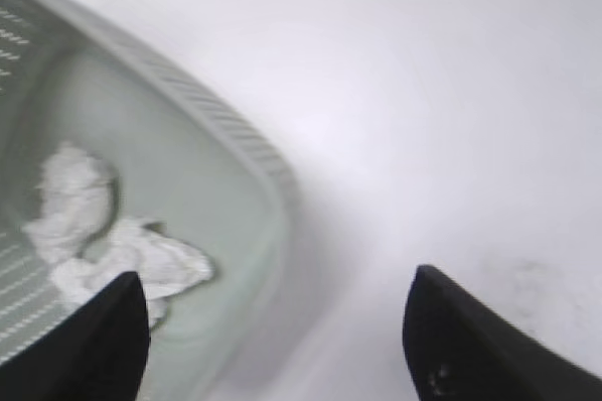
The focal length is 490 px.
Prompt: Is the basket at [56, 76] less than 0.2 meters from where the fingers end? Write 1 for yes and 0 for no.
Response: 0

